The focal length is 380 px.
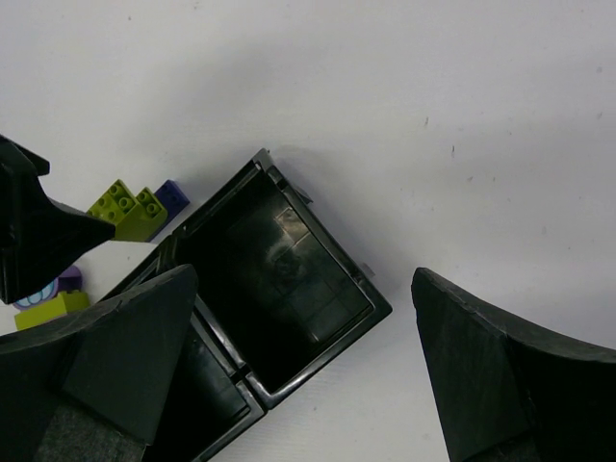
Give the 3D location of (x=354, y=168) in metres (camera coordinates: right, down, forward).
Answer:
(0.036, -0.056, 0.353)

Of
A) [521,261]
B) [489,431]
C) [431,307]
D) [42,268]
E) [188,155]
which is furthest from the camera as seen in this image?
[188,155]

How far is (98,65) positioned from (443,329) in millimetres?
472

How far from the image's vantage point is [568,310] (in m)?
0.309

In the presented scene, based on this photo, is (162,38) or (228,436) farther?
(162,38)

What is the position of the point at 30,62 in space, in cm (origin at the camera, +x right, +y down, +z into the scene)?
(-33.9, -19.8, 44.4)

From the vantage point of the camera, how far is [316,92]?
366mm

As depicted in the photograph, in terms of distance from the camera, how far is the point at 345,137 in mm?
357

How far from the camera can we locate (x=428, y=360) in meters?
0.128

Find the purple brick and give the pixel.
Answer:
(171,197)

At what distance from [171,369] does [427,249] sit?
25.6cm

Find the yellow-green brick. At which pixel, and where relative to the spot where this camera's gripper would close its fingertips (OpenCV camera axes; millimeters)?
(126, 206), offset (-158, -38, 176)

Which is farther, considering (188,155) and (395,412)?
(188,155)

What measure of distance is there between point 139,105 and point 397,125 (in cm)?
27.7

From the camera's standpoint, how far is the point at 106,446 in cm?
9.0

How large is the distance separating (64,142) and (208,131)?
0.180 metres

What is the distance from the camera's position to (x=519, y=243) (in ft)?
1.049

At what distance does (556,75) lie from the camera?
0.321m

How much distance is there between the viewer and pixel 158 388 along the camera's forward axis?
117 millimetres
